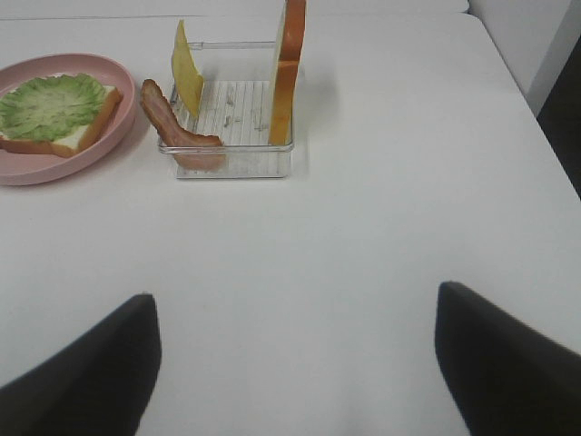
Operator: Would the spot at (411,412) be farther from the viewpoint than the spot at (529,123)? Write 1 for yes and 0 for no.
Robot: 0
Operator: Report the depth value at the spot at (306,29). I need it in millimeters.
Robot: 662mm
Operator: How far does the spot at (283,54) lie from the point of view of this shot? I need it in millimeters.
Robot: 425mm
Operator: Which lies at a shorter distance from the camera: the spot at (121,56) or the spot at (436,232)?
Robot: The spot at (436,232)
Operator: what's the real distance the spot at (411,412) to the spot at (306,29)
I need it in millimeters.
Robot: 527mm
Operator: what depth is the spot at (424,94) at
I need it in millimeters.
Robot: 560mm
